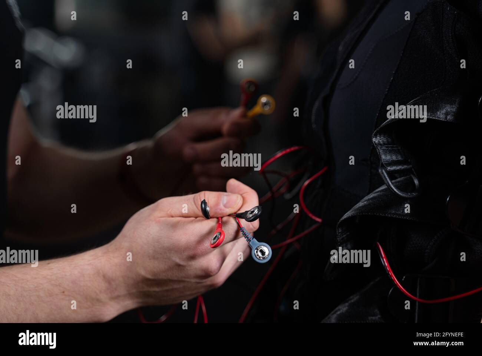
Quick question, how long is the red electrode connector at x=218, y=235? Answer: Maybe 0.024 metres.
